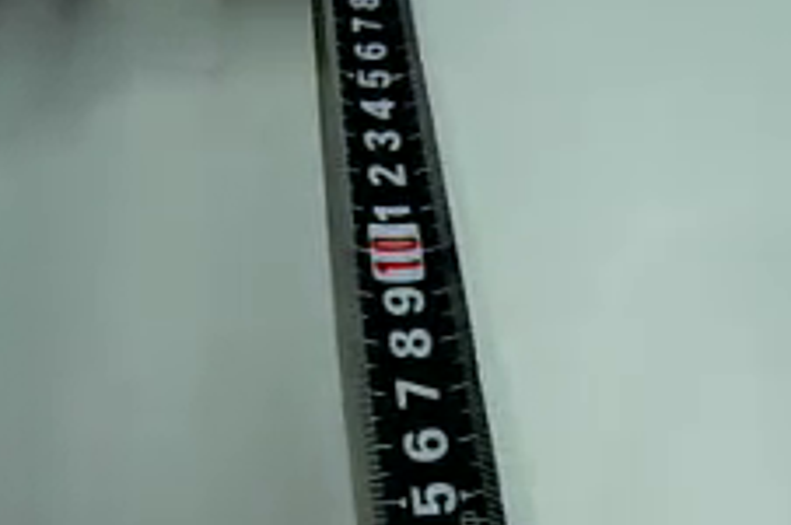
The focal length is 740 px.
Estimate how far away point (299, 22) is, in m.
0.188
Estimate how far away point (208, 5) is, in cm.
19.4
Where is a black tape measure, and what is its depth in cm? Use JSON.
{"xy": [432, 512], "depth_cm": 12.1}
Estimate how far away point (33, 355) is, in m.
0.161
